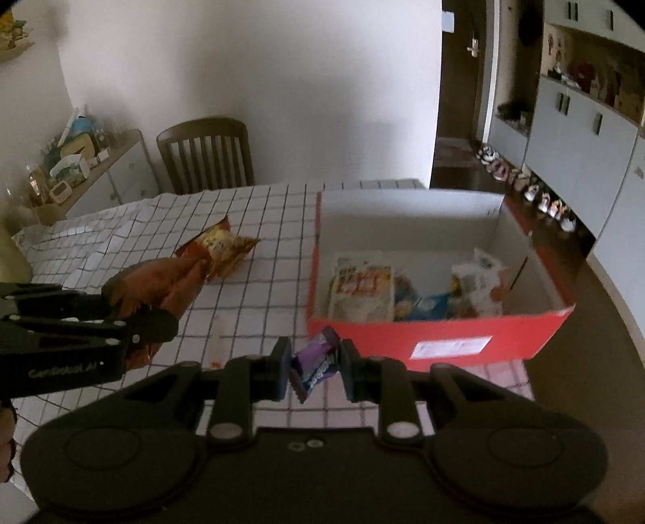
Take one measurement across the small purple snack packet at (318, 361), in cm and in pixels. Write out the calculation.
Real size ≈ 3.0 cm
Endpoints: (291, 386), (340, 341)
Size in pixels = sqrt((340 - 291)^2 + (386 - 341)^2) = 67 px
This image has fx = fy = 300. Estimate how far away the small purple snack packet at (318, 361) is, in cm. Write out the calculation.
Distance from the camera = focal length * real size / size in pixels = 300 * 3.0 / 67 = 13.4 cm
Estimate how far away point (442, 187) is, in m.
2.04
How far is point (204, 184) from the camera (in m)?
1.26
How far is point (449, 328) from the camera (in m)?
0.24
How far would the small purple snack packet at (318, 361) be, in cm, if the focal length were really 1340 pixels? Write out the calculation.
Distance from the camera = focal length * real size / size in pixels = 1340 * 3.0 / 67 = 60.0 cm
